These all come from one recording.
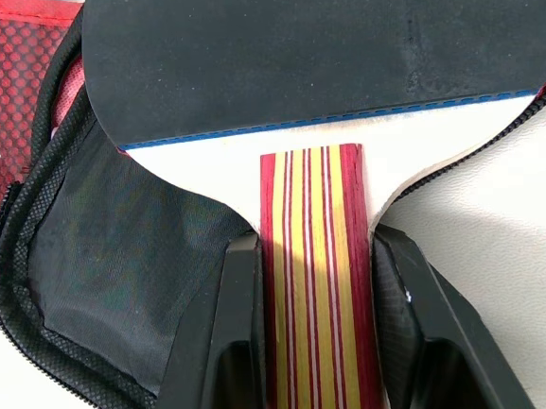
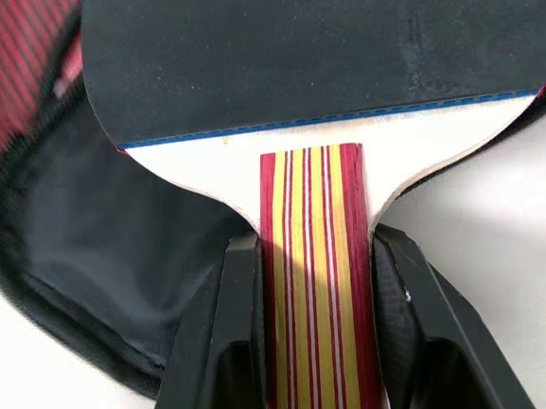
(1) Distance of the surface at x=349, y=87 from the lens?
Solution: about 9.7 cm
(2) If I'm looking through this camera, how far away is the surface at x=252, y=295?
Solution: about 6.6 cm
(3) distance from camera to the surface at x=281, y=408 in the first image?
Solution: about 7.0 cm
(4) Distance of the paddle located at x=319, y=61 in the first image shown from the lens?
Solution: about 10.0 cm
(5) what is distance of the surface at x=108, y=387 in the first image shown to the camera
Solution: about 11.5 cm
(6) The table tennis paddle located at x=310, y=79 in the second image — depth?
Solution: about 10.0 cm
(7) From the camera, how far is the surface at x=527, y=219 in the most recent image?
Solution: about 12.0 cm
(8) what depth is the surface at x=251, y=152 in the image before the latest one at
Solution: about 9.7 cm
